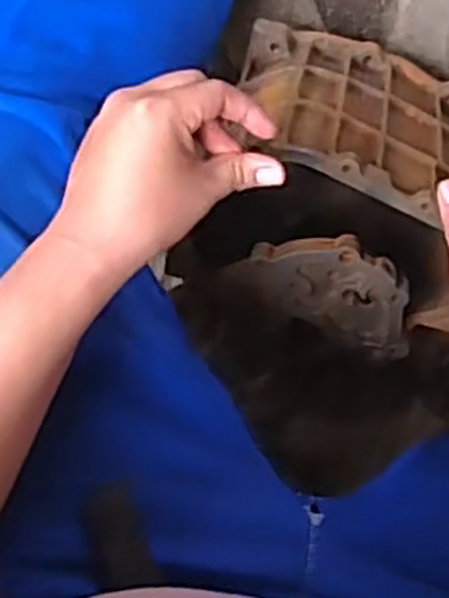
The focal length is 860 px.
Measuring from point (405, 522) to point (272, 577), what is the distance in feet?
0.37

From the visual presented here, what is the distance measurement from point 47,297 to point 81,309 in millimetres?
19

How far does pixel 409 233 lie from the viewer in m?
0.78

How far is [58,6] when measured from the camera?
0.69 m

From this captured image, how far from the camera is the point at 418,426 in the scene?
919 mm

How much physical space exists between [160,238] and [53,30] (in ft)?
0.83

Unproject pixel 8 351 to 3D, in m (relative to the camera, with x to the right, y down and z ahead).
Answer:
(-0.112, 0.028, 0.470)

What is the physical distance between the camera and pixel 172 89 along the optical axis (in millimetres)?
498

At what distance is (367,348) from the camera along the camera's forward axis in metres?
0.78

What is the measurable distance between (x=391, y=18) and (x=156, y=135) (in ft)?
1.83

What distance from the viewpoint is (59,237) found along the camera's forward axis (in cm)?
49.6

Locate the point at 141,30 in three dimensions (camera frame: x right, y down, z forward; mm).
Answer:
(-64, -213, 690)

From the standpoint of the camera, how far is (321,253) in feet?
2.34

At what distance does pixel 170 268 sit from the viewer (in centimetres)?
80.0

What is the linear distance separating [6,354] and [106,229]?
0.09 metres

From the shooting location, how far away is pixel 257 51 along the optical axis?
32.79 inches

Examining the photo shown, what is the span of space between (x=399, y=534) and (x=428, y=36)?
588 millimetres

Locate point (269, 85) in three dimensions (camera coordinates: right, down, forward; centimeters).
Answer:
(4.1, -19.1, 76.5)
